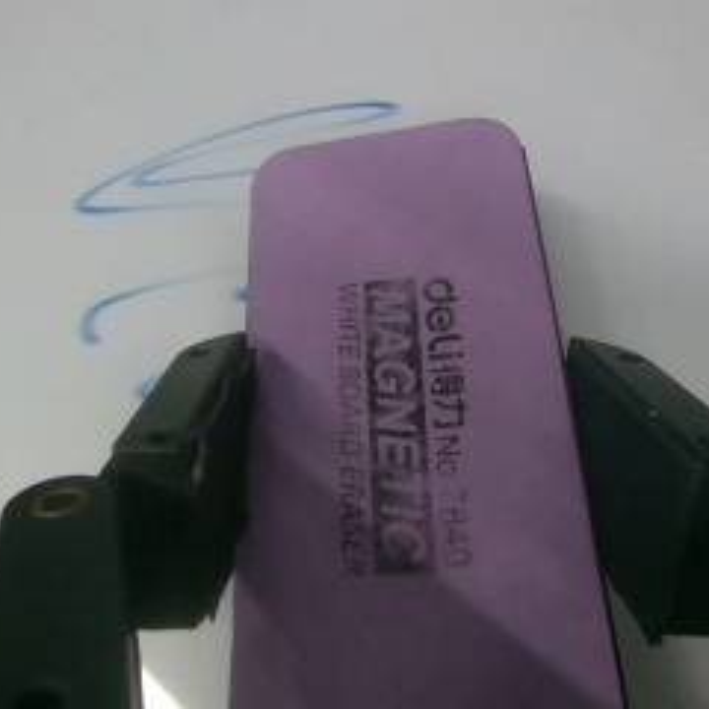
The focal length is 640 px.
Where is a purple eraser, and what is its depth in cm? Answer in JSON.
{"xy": [418, 586], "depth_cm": 7.8}
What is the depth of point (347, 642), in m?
0.077
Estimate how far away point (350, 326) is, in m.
0.091
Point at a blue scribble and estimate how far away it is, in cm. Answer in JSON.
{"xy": [149, 175], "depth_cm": 16.7}
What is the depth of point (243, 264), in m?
0.150
